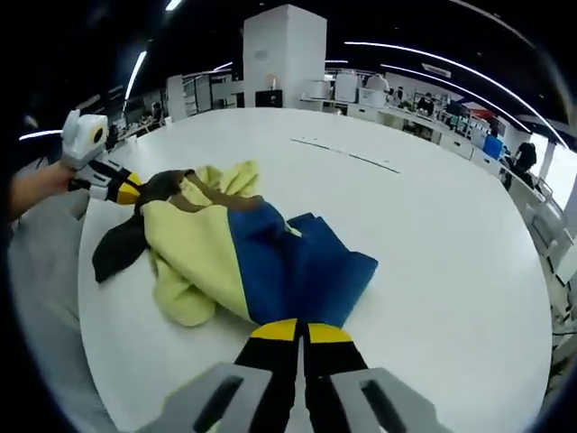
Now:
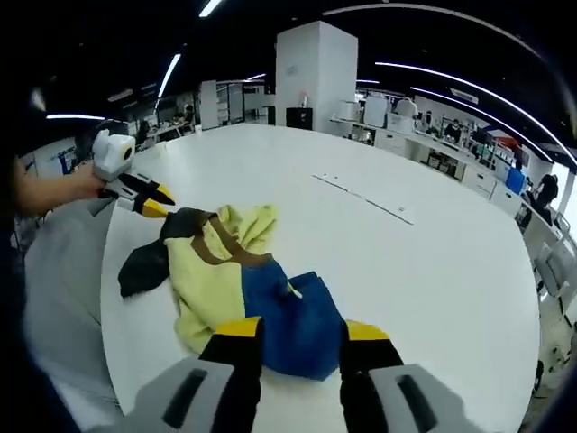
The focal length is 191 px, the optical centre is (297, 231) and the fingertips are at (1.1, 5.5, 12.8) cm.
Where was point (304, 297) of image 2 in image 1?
[303, 235]
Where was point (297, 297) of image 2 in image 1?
[295, 235]
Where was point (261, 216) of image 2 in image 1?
[242, 172]
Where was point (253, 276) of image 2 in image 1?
[243, 220]
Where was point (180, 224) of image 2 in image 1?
[155, 189]
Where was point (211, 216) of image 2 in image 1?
[187, 173]
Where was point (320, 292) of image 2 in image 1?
[322, 230]
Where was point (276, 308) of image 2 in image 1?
[271, 250]
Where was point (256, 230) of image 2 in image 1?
[239, 184]
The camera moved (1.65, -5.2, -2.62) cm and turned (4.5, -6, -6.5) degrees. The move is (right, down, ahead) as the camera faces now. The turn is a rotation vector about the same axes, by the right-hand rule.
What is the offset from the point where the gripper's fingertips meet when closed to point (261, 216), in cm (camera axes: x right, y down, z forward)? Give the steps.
Match in image 1: (242, 172)
Lens distortion: too large to triangulate
Depth ≈ 31.5 cm
Right of the camera ≈ -6.2 cm
Down from the camera ≈ -2.4 cm
Offset = (right, down, depth) − fingertips = (-6.2, -2.4, 31.5) − (1.1, 5.5, 12.8) = (-7.3, -7.9, 18.7) cm
Between the fingers? no
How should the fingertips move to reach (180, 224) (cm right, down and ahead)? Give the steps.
Match in image 1: (155, 189)
Lens distortion: too large to triangulate
Depth ≈ 25.2 cm
Right of the camera ≈ -17.9 cm
Down from the camera ≈ -1.1 cm
Offset = (right, down, depth) − fingertips = (-17.9, -1.1, 25.2) − (1.1, 5.5, 12.8) = (-19.0, -6.6, 12.4) cm
Between the fingers? no
